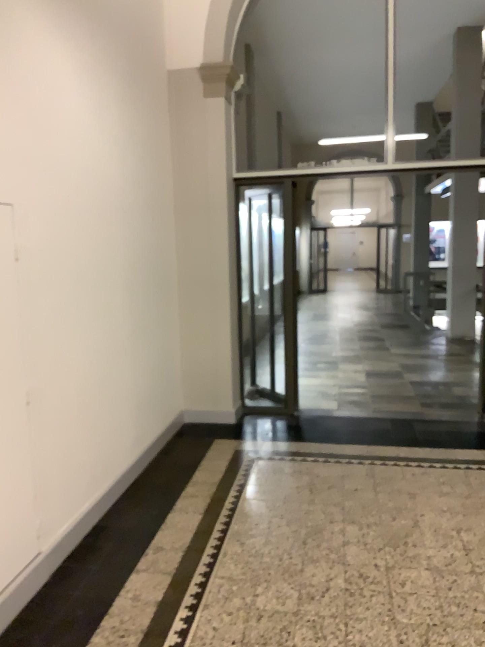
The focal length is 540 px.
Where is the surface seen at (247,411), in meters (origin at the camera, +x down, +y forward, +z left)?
(0.86, 4.89, -0.05)

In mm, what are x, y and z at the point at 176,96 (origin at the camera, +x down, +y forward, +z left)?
(-1833, 4516, 538)

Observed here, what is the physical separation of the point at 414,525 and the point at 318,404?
1.97m

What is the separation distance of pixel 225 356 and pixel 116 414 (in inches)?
55.2

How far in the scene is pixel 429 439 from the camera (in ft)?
13.8

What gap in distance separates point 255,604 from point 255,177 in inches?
136

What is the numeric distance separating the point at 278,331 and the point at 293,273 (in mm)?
548

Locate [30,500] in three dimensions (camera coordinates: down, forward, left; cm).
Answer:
(85, 250, 97)

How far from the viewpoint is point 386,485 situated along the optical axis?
11.4ft

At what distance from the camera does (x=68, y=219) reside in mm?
2844

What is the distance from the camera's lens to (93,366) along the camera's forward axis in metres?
3.15

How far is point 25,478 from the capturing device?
2451 mm

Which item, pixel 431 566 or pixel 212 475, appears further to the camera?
pixel 212 475

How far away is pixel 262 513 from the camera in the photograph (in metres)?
3.14

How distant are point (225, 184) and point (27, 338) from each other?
8.25 feet

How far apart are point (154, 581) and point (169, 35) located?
4.04 m

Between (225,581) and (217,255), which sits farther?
(217,255)

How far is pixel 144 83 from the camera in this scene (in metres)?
4.01

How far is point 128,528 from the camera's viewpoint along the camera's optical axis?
3.00 meters

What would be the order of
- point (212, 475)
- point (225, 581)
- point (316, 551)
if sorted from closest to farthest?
point (225, 581) < point (316, 551) < point (212, 475)

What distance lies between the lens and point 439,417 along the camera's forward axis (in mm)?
4645

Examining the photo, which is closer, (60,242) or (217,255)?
(60,242)

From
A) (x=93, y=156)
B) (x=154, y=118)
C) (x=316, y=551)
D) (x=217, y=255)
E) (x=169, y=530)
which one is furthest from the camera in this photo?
(x=217, y=255)
